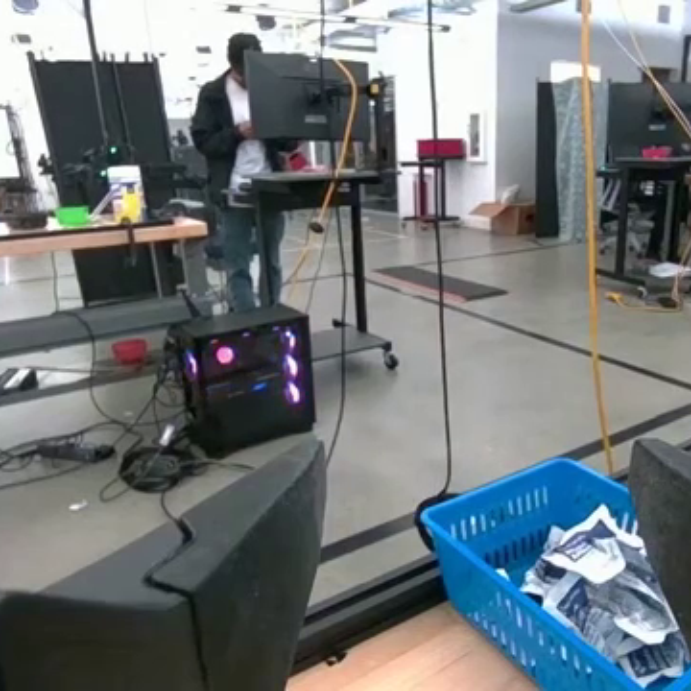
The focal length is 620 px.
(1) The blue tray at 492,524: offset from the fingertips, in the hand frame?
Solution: 1.3 inches to the right, 6.3 inches down and 8.0 inches forward to reach the blue tray at 492,524.
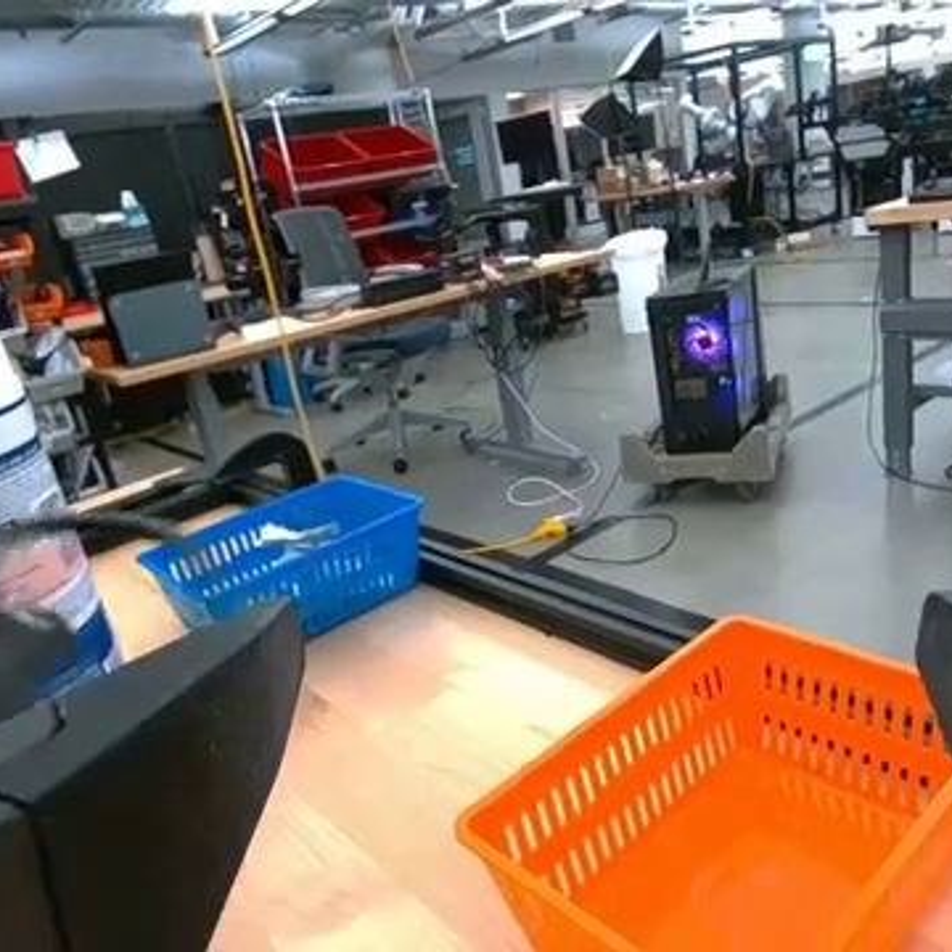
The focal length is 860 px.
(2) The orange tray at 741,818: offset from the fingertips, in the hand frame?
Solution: 2.7 inches to the right, 6.9 inches down and 6.3 inches forward to reach the orange tray at 741,818.
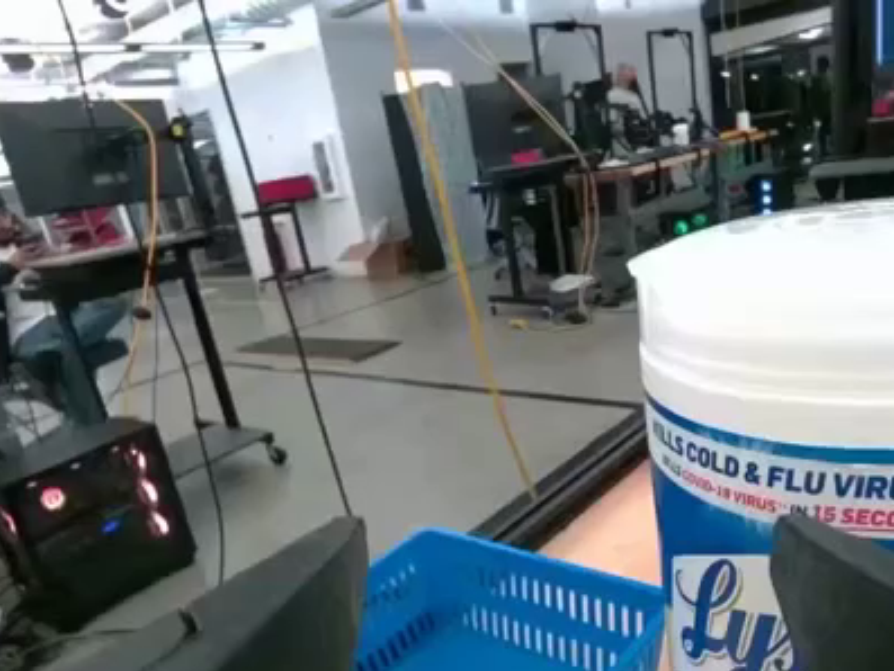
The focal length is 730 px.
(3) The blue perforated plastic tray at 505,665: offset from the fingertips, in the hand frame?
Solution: 0.3 inches to the left, 7.4 inches down and 8.0 inches forward to reach the blue perforated plastic tray.
